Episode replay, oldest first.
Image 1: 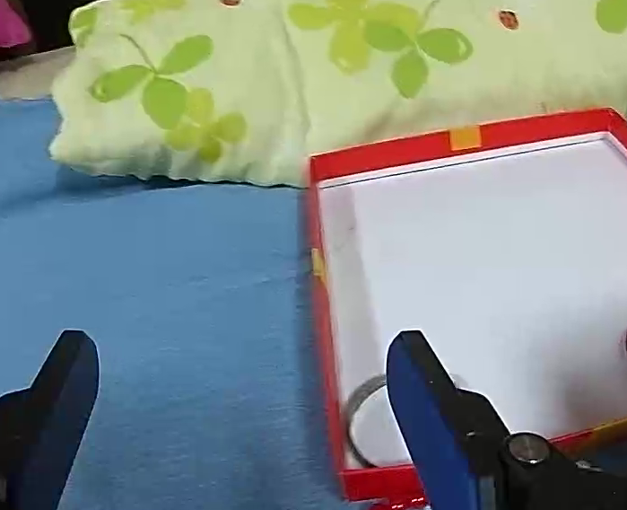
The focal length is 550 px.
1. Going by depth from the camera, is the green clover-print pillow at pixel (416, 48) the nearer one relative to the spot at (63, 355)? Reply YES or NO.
NO
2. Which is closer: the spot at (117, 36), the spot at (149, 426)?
spot at (149, 426)
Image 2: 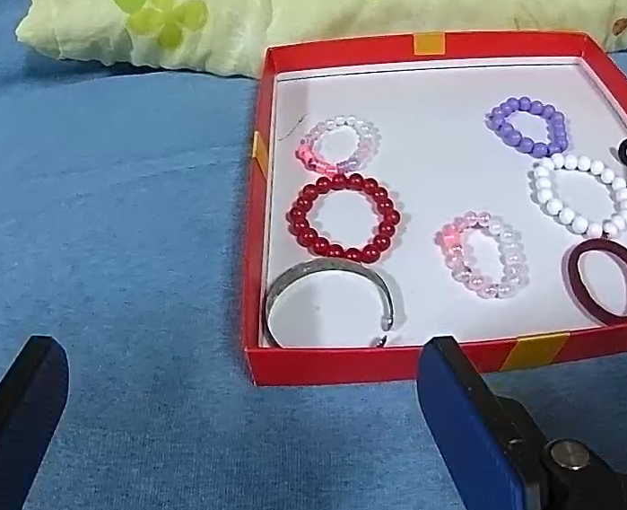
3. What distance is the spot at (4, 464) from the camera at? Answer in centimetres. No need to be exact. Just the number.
7
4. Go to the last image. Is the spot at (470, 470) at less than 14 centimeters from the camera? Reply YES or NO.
YES
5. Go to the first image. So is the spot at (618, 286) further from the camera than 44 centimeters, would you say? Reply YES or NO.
NO
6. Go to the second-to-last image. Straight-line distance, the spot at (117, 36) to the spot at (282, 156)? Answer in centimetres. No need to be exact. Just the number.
20
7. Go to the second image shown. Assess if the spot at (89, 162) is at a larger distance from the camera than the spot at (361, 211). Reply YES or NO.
YES
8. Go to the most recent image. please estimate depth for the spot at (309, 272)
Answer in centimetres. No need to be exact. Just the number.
28
